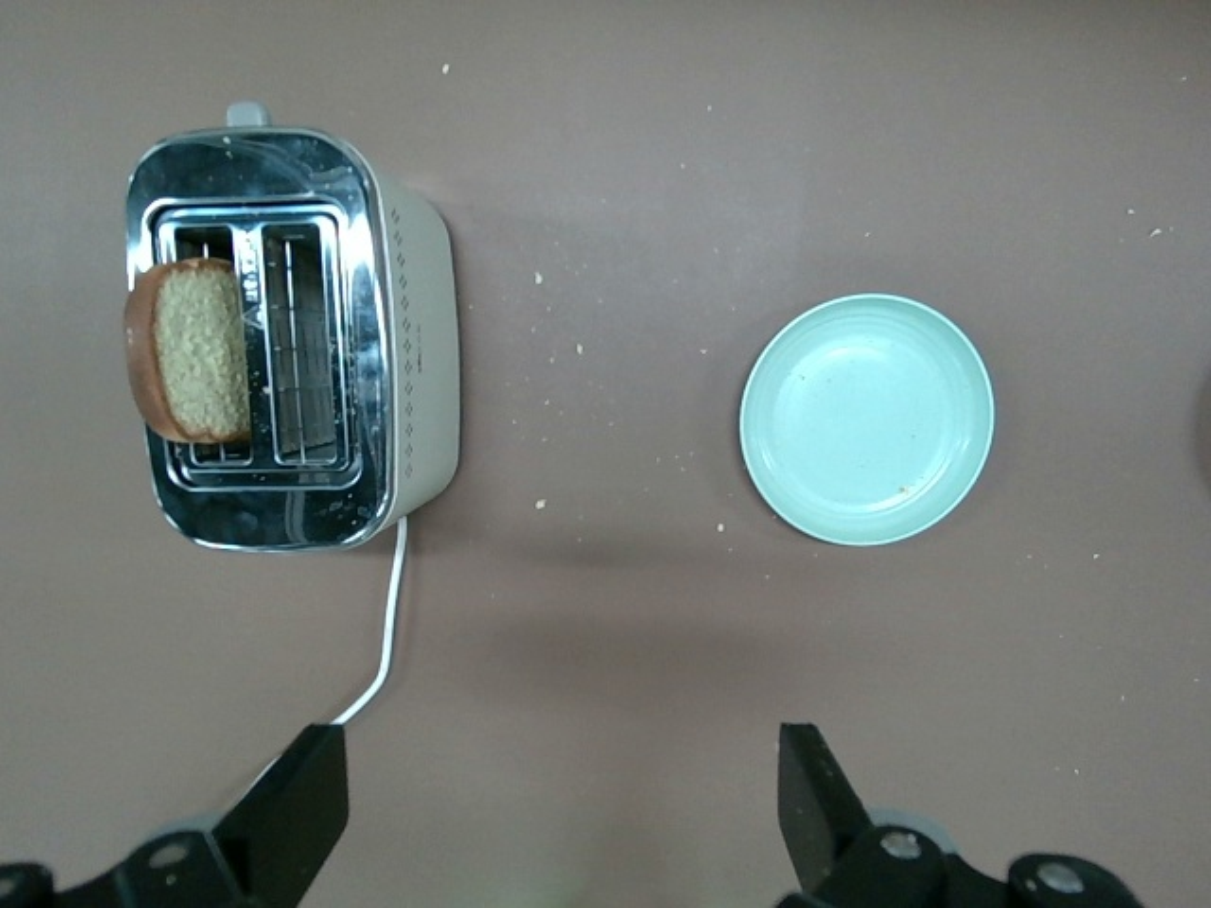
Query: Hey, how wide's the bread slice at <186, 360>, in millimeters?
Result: About 67 millimeters.
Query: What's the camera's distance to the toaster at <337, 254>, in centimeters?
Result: Estimated at 41.3 centimeters.
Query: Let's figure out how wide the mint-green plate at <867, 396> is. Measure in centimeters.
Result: Close to 19.7 centimeters.
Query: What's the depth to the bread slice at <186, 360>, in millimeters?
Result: Approximately 401 millimeters.
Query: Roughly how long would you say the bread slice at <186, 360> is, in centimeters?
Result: Roughly 9.9 centimeters at its longest.
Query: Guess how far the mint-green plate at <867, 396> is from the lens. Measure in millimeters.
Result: 585 millimeters from the camera.
